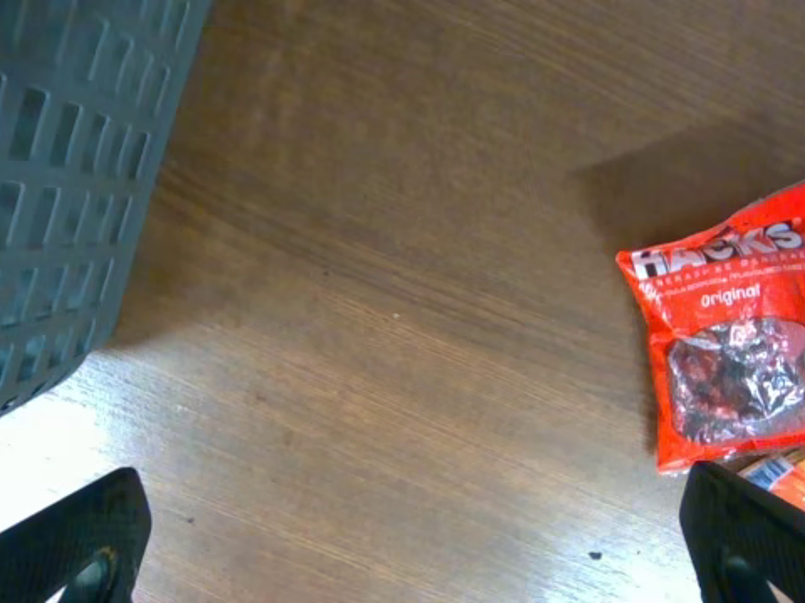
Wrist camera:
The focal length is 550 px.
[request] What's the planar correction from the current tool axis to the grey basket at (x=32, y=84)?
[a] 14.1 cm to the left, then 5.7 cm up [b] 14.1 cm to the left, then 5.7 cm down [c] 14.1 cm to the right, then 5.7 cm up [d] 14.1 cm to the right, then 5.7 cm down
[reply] [a]
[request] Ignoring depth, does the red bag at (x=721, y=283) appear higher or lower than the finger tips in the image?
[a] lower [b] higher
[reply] [b]
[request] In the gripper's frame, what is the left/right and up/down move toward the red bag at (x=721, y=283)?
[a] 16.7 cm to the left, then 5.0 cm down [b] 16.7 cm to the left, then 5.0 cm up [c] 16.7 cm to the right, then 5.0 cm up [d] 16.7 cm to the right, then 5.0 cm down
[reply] [d]
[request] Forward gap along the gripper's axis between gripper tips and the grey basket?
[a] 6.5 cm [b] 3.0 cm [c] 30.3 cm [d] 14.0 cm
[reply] [d]
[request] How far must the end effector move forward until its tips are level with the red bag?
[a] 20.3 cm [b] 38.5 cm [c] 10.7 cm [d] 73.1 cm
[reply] [a]
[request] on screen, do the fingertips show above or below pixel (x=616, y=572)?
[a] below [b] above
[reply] [b]
